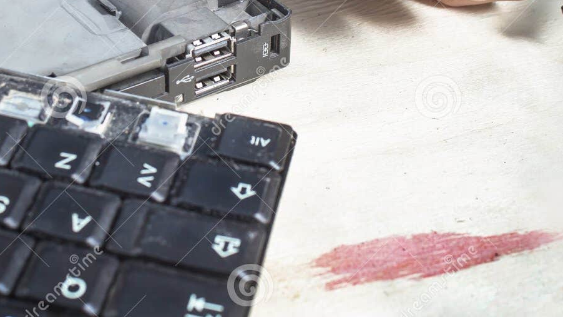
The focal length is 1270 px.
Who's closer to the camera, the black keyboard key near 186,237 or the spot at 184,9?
black keyboard key near 186,237

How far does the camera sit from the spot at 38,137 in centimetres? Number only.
28.5

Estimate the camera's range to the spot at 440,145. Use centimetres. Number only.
34.1

